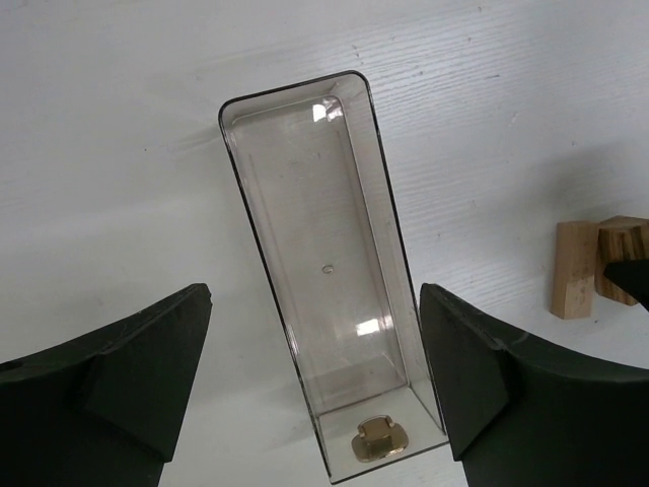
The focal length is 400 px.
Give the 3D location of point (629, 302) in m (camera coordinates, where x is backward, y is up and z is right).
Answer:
(-0.292, -0.040, 0.225)

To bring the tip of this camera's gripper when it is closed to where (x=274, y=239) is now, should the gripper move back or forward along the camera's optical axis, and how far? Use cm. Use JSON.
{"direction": "forward", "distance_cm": 11.8}

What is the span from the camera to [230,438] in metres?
0.29

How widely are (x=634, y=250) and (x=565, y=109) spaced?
0.371ft

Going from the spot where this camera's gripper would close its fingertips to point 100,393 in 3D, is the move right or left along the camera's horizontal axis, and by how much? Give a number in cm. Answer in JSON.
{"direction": "left", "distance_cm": 3.9}

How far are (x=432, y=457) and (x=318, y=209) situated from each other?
0.23 meters

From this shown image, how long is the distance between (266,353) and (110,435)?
20.5cm

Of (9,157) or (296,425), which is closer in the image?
(9,157)

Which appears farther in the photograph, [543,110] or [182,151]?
[543,110]

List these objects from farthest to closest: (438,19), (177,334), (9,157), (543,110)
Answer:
1. (543,110)
2. (438,19)
3. (9,157)
4. (177,334)

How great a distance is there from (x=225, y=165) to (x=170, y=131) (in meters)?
0.04

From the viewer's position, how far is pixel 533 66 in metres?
0.27

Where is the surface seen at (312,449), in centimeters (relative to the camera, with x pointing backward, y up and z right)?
(-30.5, -15.5, -1.1)

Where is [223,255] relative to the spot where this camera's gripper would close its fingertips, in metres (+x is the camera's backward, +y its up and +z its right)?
(-0.115, 0.012, -0.063)

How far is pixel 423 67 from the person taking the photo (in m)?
0.26

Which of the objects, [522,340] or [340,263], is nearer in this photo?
[522,340]

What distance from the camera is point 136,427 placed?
9.3 centimetres

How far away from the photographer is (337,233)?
27.4 cm

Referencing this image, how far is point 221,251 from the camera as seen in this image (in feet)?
0.86

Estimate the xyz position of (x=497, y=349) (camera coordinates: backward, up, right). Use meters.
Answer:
(-0.083, -0.021, 0.036)

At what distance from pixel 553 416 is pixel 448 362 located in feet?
0.17

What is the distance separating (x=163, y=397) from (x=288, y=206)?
17.2 cm

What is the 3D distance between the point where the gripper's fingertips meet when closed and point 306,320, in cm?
13.8

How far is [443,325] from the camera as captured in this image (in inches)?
4.62

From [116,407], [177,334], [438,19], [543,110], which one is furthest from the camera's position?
[543,110]

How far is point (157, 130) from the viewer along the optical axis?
0.795 feet

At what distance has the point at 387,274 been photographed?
0.29m
